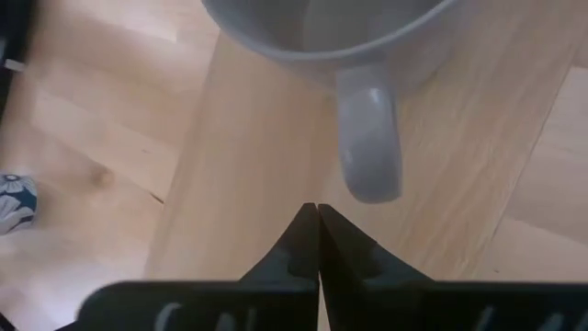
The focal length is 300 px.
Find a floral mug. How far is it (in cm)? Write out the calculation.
Location: (16, 185)
Endpoints: (18, 176), (18, 228)
Span in the image = 228 - 176 = 52 px
Physical span ≈ 5.9 cm
Distance from the camera = focal length * physical span / span in the image = 300 * 5.9 / 52 = 34.0 cm
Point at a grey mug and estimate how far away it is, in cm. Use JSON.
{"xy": [288, 31], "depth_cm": 18.0}
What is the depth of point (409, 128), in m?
0.17
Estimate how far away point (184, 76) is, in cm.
27.5
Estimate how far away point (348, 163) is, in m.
0.10
